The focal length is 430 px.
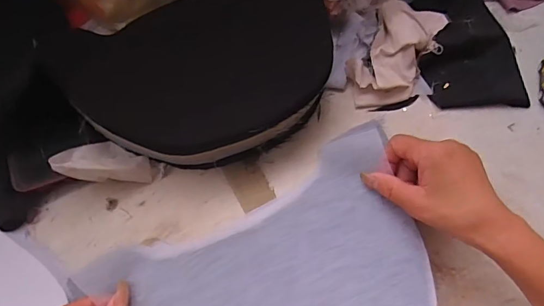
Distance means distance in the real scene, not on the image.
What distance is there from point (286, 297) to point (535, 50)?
39.7 centimetres

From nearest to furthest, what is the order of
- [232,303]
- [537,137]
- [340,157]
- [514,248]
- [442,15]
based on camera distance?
1. [514,248]
2. [232,303]
3. [340,157]
4. [537,137]
5. [442,15]

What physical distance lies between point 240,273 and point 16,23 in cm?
45.2

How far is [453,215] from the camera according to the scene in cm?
32.1

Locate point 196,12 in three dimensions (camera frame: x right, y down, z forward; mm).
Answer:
(-79, -148, 460)

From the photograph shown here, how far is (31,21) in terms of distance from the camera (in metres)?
0.58

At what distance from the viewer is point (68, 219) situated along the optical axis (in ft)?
1.46

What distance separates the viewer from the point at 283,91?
0.43 meters

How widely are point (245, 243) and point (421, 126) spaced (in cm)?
22.9

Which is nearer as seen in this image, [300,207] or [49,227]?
[300,207]

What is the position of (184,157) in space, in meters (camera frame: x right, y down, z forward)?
(-0.084, 0.005, 0.424)

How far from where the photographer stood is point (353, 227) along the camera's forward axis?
36.1cm

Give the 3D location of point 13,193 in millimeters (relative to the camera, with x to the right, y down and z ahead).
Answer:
(-254, 41, 444)

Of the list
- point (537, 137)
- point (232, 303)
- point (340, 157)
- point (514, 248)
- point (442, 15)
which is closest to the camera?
point (514, 248)

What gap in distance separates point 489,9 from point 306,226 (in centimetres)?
36.0

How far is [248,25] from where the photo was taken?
460 mm

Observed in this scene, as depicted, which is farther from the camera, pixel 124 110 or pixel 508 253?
pixel 124 110

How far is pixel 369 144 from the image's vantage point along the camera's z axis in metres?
0.38

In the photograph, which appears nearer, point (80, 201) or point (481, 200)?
point (481, 200)

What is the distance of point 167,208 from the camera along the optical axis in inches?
17.25

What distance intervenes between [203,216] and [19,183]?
18.3cm

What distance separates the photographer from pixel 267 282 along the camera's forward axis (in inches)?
13.66

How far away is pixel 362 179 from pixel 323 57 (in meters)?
0.14
